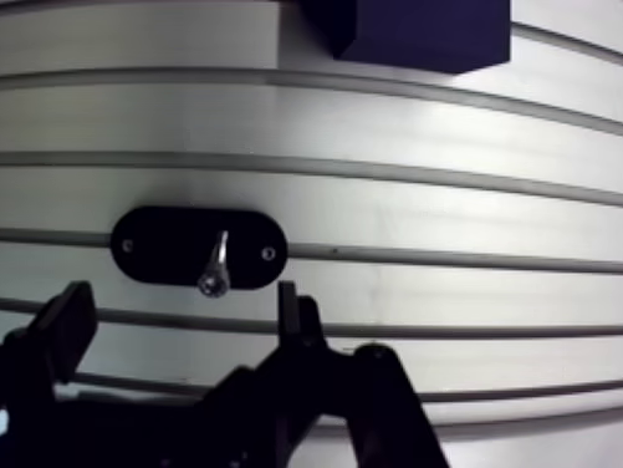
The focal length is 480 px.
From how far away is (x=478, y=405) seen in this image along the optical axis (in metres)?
0.318

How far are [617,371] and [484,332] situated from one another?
144 mm

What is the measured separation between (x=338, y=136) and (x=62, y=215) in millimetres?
174

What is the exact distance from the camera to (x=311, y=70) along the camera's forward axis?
0.260 m

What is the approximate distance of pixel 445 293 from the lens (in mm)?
295

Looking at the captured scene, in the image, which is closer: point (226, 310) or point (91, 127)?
point (91, 127)

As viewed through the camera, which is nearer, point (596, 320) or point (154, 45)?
point (154, 45)

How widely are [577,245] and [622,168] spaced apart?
0.067 m

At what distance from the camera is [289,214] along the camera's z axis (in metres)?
0.277

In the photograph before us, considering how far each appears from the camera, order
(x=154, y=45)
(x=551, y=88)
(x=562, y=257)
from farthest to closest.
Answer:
(x=562, y=257) > (x=551, y=88) > (x=154, y=45)

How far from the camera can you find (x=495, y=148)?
0.277 meters

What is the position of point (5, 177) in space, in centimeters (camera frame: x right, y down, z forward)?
(-19.3, -3.8, 25.6)

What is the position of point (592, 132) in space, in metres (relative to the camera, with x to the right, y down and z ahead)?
(0.193, -0.069, 0.279)

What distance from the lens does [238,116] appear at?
26.2 centimetres

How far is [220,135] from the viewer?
26.3cm

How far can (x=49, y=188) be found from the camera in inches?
10.27

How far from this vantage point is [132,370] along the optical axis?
290 mm

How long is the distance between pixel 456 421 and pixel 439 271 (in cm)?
11.9

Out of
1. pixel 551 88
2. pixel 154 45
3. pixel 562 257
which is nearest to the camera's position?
pixel 154 45

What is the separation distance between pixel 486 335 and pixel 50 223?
29.7 centimetres

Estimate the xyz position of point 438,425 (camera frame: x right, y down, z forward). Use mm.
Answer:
(95, 138, 320)

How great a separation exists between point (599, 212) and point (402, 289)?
0.157 metres

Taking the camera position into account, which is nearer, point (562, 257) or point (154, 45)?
point (154, 45)
